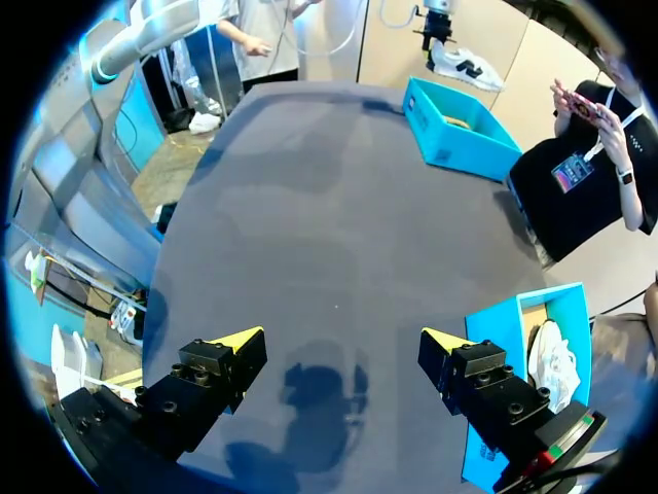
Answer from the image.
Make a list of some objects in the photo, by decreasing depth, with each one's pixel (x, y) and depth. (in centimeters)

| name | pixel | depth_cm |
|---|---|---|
| white shoe | [200, 122] | 162.3 |
| blue box | [487, 150] | 45.4 |

